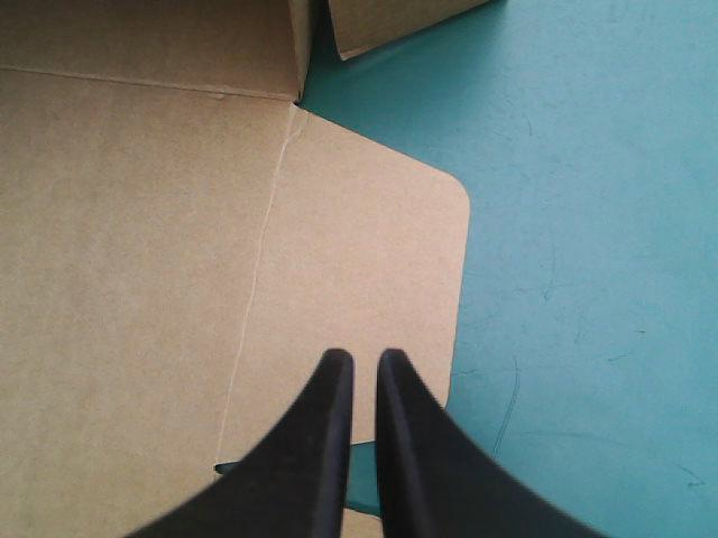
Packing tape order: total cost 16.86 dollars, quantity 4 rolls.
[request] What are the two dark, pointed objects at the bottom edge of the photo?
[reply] They appear to be the fingers of a gripper.
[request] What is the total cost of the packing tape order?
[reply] The total cost of the packing tape order is 16.86 dollars.
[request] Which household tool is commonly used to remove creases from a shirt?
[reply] A clothes iron
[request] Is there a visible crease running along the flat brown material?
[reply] Yes, a crease runs along the flat brown material.
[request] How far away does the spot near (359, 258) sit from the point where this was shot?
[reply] Roughly 27.0 cm
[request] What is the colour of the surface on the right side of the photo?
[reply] Teal
